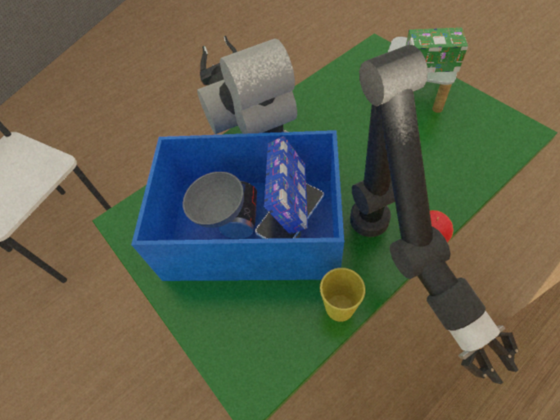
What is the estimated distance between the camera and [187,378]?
161.3cm

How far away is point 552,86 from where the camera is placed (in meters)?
2.310

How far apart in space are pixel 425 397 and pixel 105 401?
49.06 inches

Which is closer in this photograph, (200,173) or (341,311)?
(341,311)

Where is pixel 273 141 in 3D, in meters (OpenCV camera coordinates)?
(-0.013, -0.145, 0.839)

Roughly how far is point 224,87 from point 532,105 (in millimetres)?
2107

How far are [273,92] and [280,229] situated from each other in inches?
10.87

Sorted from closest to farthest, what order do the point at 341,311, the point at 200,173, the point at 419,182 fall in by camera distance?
the point at 419,182 < the point at 341,311 < the point at 200,173

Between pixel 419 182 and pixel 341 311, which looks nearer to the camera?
pixel 419 182

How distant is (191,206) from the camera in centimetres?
83.6

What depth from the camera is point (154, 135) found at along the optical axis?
2.351m

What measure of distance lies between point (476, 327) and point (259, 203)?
52.0 centimetres

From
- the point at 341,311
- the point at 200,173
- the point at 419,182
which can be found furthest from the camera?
the point at 200,173

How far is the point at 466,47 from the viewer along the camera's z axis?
93.0 cm

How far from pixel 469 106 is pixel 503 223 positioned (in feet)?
3.382

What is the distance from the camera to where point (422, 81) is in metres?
0.564

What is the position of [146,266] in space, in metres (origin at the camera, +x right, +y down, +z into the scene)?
(-0.295, 0.125, 0.884)

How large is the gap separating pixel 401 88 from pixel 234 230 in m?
0.460

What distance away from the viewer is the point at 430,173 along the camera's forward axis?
956mm

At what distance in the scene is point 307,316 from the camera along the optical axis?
2.614ft

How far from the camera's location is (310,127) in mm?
1066

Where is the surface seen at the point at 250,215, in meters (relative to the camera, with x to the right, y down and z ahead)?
(-0.064, 0.012, 0.854)

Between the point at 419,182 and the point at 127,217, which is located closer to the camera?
the point at 419,182
